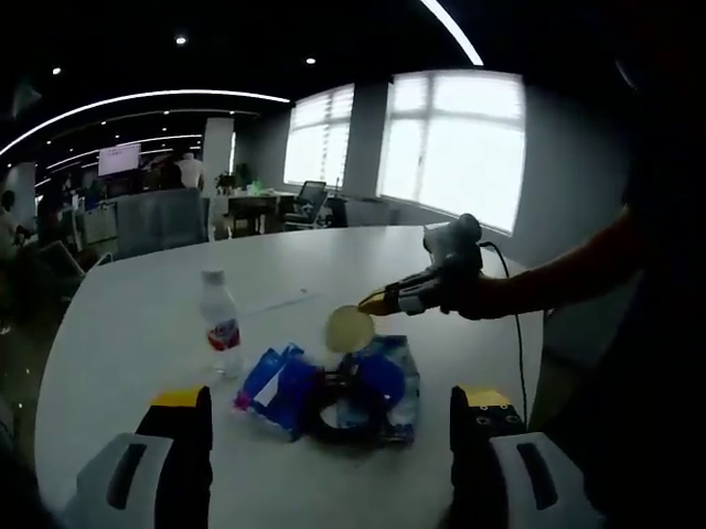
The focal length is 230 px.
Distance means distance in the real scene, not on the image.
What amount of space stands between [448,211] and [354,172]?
137.3 centimetres

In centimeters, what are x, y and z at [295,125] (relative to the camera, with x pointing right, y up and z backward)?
(-93.5, 291.6, -365.7)

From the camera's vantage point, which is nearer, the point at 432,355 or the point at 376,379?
the point at 376,379

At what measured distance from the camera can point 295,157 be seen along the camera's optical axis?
378.8 cm

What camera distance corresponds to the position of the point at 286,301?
0.542 metres

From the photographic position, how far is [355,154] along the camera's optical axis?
275.9 cm

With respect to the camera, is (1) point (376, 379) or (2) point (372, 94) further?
(2) point (372, 94)

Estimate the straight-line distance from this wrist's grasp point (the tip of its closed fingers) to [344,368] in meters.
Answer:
0.246

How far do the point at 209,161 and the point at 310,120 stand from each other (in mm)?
2494

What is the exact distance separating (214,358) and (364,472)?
30.9 cm

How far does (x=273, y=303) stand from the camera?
0.531 meters

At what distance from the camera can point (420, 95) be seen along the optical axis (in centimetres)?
186.6

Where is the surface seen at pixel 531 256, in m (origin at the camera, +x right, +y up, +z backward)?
(1.583, 0.192, -1.501)

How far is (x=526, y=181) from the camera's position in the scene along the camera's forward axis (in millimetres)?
1356

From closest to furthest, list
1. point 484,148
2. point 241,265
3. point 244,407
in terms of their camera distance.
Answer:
point 244,407, point 241,265, point 484,148

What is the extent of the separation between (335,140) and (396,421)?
3.511 m

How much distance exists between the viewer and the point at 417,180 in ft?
7.503

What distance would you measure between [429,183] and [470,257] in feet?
7.477

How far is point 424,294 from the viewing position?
0.938 feet

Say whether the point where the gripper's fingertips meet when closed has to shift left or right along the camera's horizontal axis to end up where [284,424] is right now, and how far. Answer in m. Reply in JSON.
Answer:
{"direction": "left", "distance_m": 0.076}

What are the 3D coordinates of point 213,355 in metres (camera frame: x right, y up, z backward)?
(-0.239, -0.140, -0.362)

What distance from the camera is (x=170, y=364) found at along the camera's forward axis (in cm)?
31.8

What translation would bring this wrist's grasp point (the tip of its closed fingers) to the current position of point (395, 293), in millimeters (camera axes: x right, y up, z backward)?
(73, 30, -192)

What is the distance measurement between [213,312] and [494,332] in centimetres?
59.2

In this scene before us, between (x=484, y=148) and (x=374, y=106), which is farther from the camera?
(x=374, y=106)

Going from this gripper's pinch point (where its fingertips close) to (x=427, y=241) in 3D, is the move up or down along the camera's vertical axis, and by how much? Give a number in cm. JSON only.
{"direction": "up", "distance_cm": 9.8}

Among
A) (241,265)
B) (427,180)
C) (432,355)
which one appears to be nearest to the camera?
(432,355)
